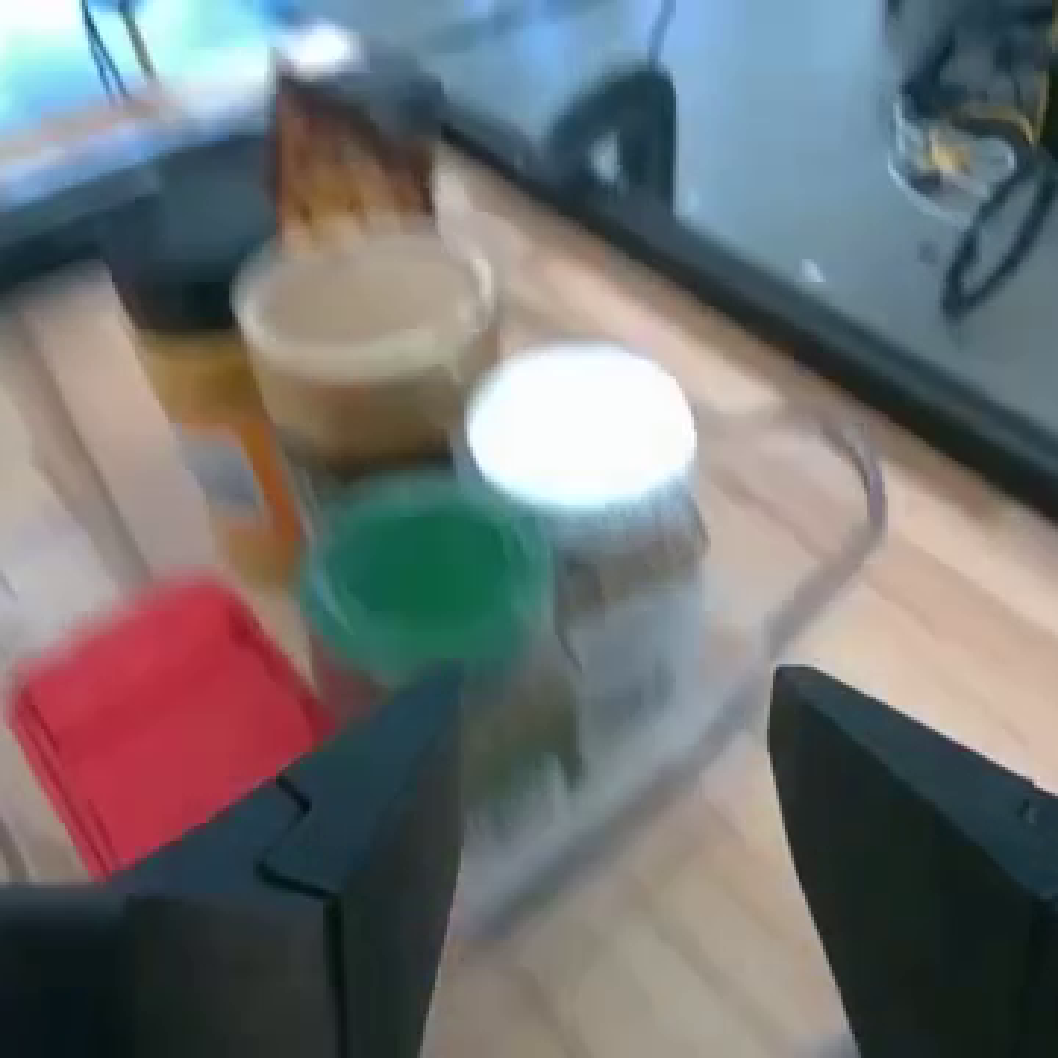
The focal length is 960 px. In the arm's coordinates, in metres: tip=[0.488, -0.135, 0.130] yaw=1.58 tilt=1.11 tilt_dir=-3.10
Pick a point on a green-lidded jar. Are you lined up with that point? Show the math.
Green-lidded jar: at (427, 565)
Spot straight below the gripper: (627, 1049)
Offset right in the image ≈ -0.034 m
Offset up in the image ≈ 0.047 m
Image right, in the arm's axes = (cos(yaw), sin(yaw)) = (cos(1.58), sin(1.58)) = (-0.009, 1.000)
Image up, in the arm's axes = (-sin(yaw), cos(yaw)) = (-1.000, -0.009)
Move = offset right × image right + offset up × image up = -0.034 × (-0.009, 1.000) + 0.047 × (-1.000, -0.009) = (-0.047, -0.034) m
Target = tip + move = (0.488, -0.135) + (-0.047, -0.034) = (0.441, -0.169) m
Length of the move = √((-0.047)² + (-0.034)²) = 0.058 m
Lined up (within 0.02 m)? 0.058 ≥ 0.02, so no
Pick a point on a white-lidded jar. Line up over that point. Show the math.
White-lidded jar: at (580, 433)
Spot straight below the gripper: (627, 1049)
Offset right in the image ≈ -0.006 m
Offset up in the image ≈ 0.079 m
Image right, in the arm's axes = (cos(yaw), sin(yaw)) = (cos(1.58), sin(1.58)) = (-0.009, 1.000)
Image up, in the arm's axes = (-sin(yaw), cos(yaw)) = (-1.000, -0.009)
Move = offset right × image right + offset up × image up = -0.006 × (-0.009, 1.000) + 0.079 × (-1.000, -0.009) = (-0.079, -0.007) m
Target = tip + move = (0.488, -0.135) + (-0.079, -0.007) = (0.409, -0.142) m
Length of the move = √((-0.079)² + (-0.007)²) = 0.079 m
Lined up before moving (within 0.02 m)? 0.079 ≥ 0.02, so no
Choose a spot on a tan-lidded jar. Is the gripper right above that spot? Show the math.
Tan-lidded jar: at (354, 318)
Spot straight below the gripper: (627, 1049)
Offset right in the image ≈ -0.055 m
Offset up in the image ≈ 0.114 m
Image right, in the arm's axes = (cos(yaw), sin(yaw)) = (cos(1.58), sin(1.58)) = (-0.009, 1.000)
Image up, in the arm's axes = (-sin(yaw), cos(yaw)) = (-1.000, -0.009)
Move = offset right × image right + offset up × image up = -0.055 × (-0.009, 1.000) + 0.114 × (-1.000, -0.009) = (-0.114, -0.056) m
Target = tip + move = (0.488, -0.135) + (-0.114, -0.056) = (0.374, -0.191) m
Length of the move = √((-0.114)² + (-0.056)²) = 0.127 m
Lined up (within 0.02 m)? 0.127 ≥ 0.02, so no
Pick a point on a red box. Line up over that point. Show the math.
Red box: at (163, 715)
Spot straight below the gripper: (627, 1049)
Offset right in the image ≈ -0.085 m
Offset up in the image ≈ 0.033 m
Image right, in the arm's axes = (cos(yaw), sin(yaw)) = (cos(1.58), sin(1.58)) = (-0.009, 1.000)
Image up, in the arm's axes = (-sin(yaw), cos(yaw)) = (-1.000, -0.009)
Move = offset right × image right + offset up × image up = -0.085 × (-0.009, 1.000) + 0.033 × (-1.000, -0.009) = (-0.032, -0.085) m
Target = tip + move = (0.488, -0.135) + (-0.032, -0.085) = (0.456, -0.220) m
Length of the move = √((-0.032)² + (-0.085)²) = 0.091 m
Lined up before moving (within 0.02 m)? 0.091 ≥ 0.02, so no
